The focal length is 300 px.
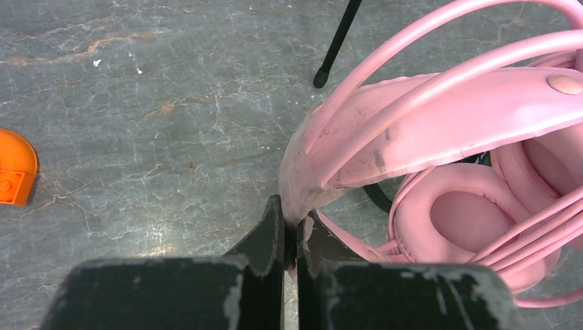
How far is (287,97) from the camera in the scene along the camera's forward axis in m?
0.411

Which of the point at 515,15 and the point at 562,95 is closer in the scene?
the point at 562,95

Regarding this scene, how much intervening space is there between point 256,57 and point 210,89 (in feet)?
0.261

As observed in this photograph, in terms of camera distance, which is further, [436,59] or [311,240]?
[436,59]

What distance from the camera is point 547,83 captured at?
0.114 meters

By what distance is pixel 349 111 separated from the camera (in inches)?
4.16

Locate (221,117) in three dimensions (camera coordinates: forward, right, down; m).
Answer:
(0.381, -0.095, -0.062)

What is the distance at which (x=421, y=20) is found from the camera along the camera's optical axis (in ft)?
0.317

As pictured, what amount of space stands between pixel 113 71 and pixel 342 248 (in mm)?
385

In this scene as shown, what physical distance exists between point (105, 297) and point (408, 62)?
0.523 metres

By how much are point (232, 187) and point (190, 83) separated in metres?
0.144

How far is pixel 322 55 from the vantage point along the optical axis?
0.438m

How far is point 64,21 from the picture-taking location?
354 millimetres

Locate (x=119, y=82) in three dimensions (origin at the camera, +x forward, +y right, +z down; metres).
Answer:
(0.357, -0.213, -0.101)

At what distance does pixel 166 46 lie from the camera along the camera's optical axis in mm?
380

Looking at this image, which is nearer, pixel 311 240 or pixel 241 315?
pixel 241 315

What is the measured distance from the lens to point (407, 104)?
9.2 cm

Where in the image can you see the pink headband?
(309, 182)
